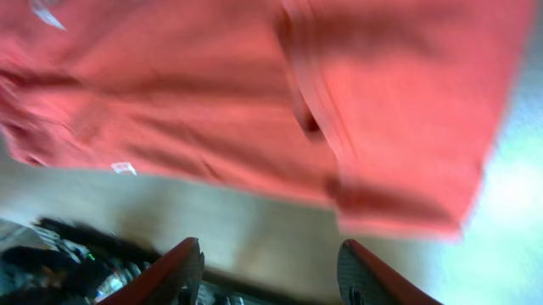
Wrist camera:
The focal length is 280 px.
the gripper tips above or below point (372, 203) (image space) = below
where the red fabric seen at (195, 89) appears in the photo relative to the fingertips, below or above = above
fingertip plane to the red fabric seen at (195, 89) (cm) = 16.7
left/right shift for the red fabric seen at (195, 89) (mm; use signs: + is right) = -65
